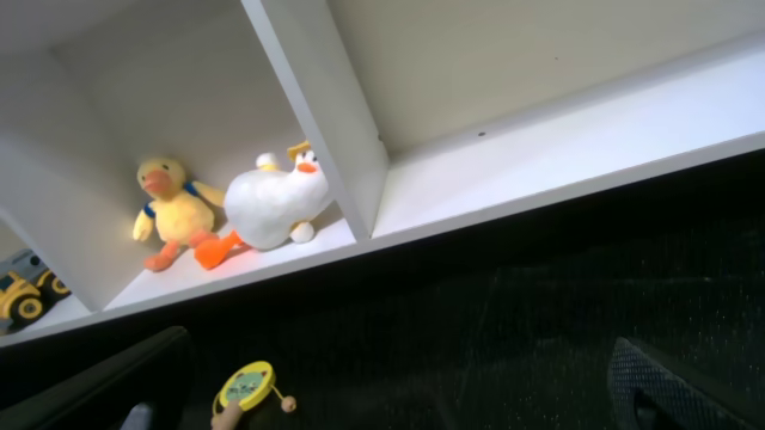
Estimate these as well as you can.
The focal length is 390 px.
**Question:** If a tool sits on the left side of the yellow plush duck at [184, 216] in the camera's view and pushes it sideways, will the yellow plush duck at [184, 216] move away from the gripper?
**Answer:** no

**Question:** Of the two sideways gaps around the yellow plush duck at [184, 216], is the gap to the left border the larger one?
**Answer:** no

